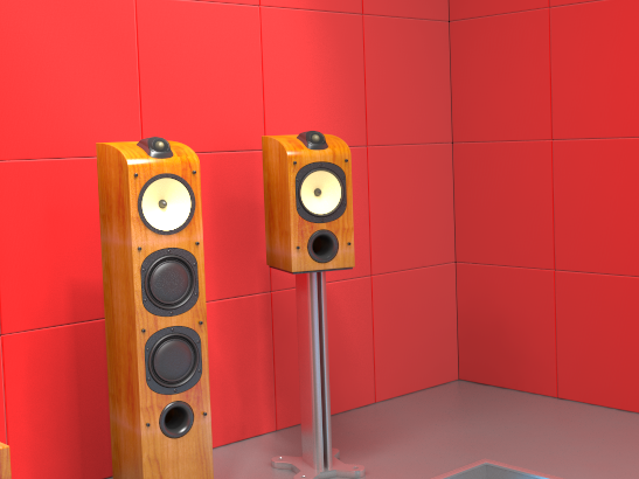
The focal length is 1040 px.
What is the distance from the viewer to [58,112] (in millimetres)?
3093

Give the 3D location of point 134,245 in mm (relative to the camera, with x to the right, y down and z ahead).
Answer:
(-477, 16, 2696)

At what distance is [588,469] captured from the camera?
124 inches

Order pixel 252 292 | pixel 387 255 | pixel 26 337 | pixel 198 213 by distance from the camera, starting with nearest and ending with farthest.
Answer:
1. pixel 198 213
2. pixel 26 337
3. pixel 252 292
4. pixel 387 255

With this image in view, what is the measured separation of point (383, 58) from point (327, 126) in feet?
1.31

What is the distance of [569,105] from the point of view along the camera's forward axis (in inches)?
151

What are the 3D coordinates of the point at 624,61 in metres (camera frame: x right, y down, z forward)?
(1.09, -0.64, 3.66)

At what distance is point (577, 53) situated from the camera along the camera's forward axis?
3.80m

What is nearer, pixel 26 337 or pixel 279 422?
pixel 26 337

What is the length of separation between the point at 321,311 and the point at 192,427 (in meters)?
0.56

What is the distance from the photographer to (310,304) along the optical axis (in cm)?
315

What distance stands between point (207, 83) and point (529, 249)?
1.45 metres

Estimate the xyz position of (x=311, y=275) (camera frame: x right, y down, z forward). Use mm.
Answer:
(-24, 107, 3133)

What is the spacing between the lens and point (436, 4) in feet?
13.7

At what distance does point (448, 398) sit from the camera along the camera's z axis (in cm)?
407

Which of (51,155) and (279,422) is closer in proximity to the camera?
(51,155)

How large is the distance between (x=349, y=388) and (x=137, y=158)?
1589mm

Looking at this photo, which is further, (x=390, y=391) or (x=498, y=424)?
(x=390, y=391)

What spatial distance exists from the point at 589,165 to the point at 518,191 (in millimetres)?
344

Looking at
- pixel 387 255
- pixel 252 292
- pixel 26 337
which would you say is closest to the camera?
pixel 26 337

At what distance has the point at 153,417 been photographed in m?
2.75

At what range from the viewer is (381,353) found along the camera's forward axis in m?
4.06

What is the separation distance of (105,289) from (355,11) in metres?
1.59
